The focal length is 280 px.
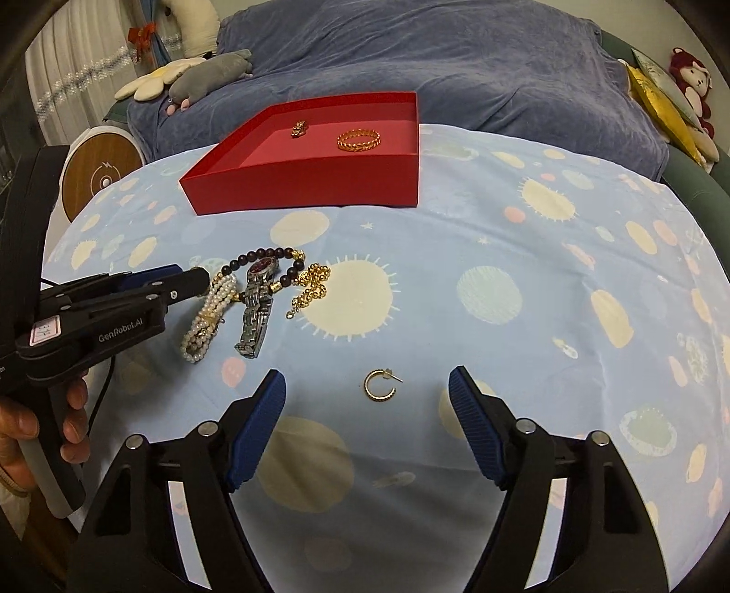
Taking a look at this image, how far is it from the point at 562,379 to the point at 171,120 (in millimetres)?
1400

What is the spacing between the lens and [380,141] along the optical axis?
0.313 m

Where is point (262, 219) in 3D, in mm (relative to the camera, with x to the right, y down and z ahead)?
(-95, -70, 240)

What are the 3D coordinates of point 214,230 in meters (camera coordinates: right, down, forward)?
(-0.147, -0.064, 0.241)

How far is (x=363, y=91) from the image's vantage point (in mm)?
669

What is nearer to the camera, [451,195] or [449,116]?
[451,195]

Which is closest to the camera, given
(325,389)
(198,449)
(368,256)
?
(198,449)

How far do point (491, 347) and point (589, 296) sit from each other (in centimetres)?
9.8

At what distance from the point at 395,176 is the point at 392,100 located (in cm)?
23.5

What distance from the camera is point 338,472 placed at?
115 millimetres

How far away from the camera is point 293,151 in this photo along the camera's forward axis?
328mm

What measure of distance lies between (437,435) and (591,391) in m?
0.101

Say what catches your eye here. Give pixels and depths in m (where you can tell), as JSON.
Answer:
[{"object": "small gold hoop earring", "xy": [381, 386]}, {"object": "spotted pale-blue cloth", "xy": [524, 255], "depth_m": 0.188}]

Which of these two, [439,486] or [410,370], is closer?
[439,486]

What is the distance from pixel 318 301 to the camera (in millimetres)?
179

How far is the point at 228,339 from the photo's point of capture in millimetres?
167

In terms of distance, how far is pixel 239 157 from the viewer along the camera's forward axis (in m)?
0.323

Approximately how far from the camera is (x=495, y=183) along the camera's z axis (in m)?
0.246
